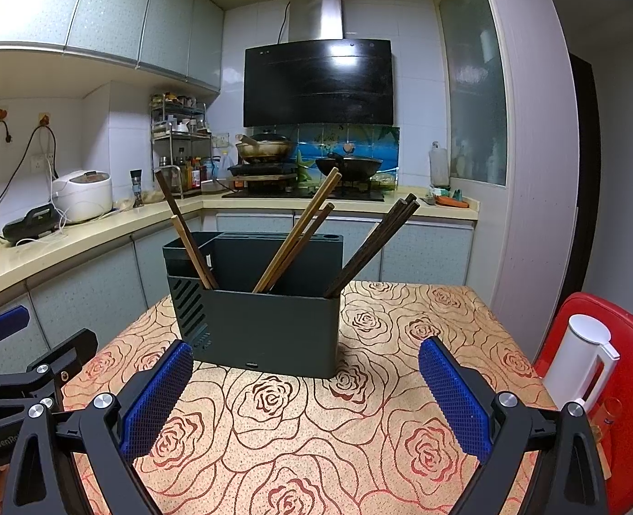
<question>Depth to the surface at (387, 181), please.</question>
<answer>roughly 154.8 centimetres</answer>
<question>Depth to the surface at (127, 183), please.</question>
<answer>roughly 111.1 centimetres</answer>
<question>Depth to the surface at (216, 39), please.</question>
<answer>roughly 133.1 centimetres</answer>
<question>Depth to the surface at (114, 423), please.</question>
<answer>roughly 5.1 centimetres</answer>
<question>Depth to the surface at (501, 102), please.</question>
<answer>roughly 68.2 centimetres</answer>
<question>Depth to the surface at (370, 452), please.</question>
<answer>roughly 21.9 centimetres</answer>
